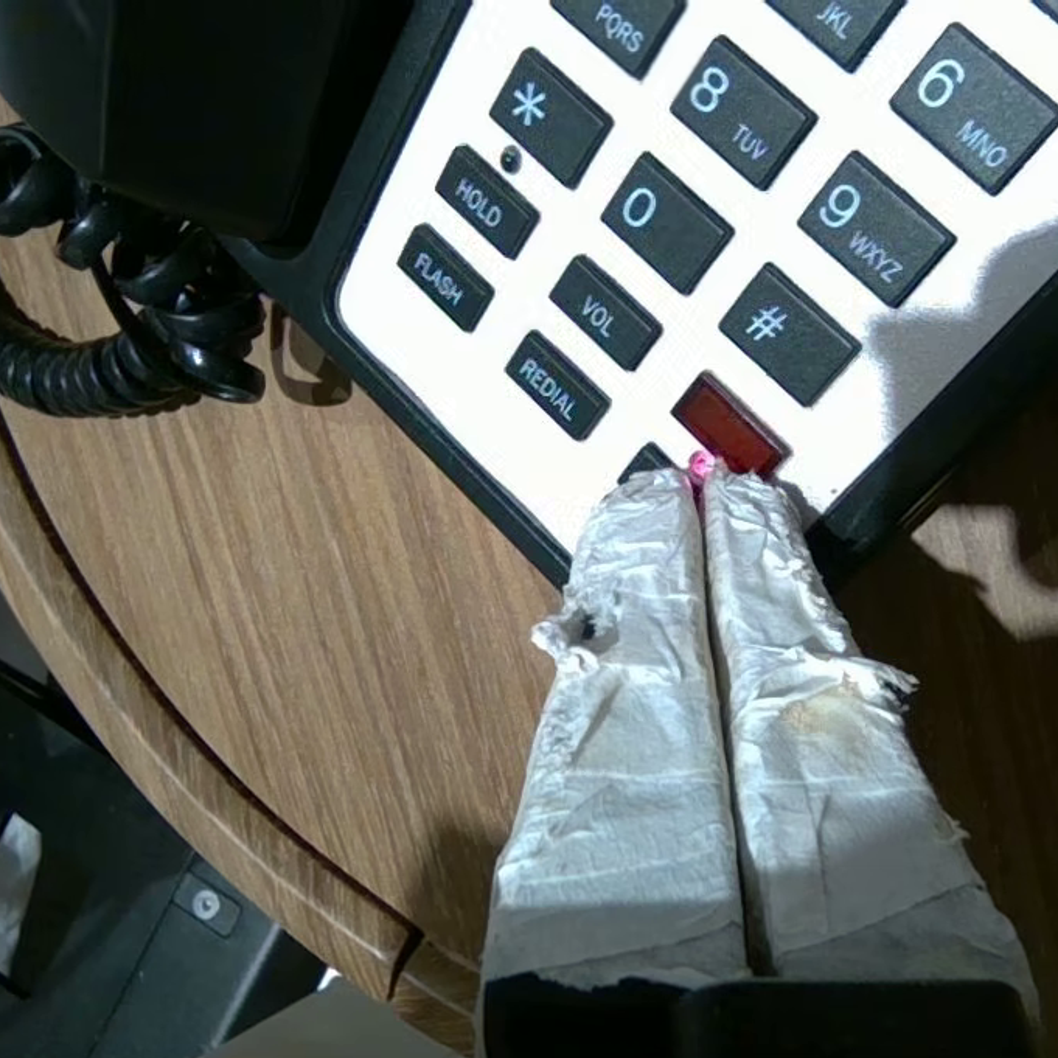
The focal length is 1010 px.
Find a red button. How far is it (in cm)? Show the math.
Position in the image: (730, 421)
Edge pixels: (687, 391), (769, 471)
Span in the image = sqrt((769 - 687)^2 + (471 - 391)^2) = 115 px
Actual span: about 1.4 cm
Depth = focal length * actual span / span in the image = 1010 * 1.4 / 115 = 12.3 cm
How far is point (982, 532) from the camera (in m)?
0.150
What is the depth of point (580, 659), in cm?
9.3
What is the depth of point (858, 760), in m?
0.086
